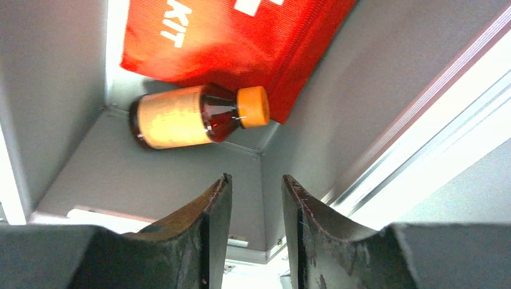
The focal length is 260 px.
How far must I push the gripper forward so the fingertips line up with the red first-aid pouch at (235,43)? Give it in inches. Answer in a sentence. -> It's 3.1 inches.
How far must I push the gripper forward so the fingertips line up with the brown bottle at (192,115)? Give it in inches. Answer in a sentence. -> It's 1.9 inches.
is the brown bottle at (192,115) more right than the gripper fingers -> no
